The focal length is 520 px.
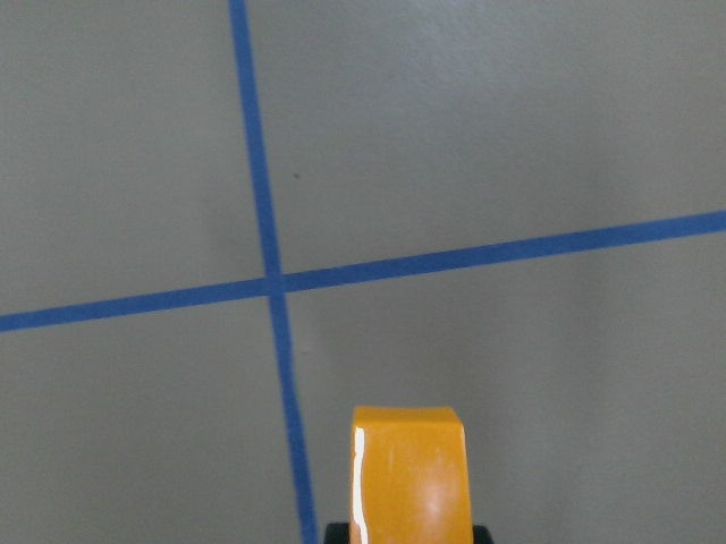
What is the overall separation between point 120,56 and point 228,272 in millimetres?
140

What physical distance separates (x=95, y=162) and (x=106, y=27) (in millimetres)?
78

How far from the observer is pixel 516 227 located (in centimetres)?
26.8

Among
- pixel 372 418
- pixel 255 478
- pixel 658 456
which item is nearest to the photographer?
pixel 372 418

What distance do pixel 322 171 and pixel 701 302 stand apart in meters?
0.201

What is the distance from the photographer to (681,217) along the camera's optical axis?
0.257 meters

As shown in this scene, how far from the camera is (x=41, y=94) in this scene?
30.7cm

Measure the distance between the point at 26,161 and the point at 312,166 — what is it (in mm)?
172

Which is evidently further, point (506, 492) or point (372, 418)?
point (506, 492)

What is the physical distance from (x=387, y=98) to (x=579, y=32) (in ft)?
0.333

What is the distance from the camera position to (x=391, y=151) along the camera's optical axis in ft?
0.912

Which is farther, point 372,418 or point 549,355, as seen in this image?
point 549,355

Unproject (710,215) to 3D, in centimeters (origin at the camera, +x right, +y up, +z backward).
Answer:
(16.9, 2.7, -25.5)

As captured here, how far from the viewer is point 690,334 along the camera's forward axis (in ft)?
0.841

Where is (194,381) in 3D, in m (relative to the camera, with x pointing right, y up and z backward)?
(-0.095, -0.062, -0.293)

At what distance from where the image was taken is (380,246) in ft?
0.914

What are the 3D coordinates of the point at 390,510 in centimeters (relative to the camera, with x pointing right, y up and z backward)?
(0.7, -6.5, -14.1)

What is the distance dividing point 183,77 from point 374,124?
0.370ft

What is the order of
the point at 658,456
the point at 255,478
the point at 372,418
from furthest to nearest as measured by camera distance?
the point at 255,478 > the point at 658,456 > the point at 372,418

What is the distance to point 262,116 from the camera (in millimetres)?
288

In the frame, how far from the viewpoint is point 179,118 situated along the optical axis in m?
0.295

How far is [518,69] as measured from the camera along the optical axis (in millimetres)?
269
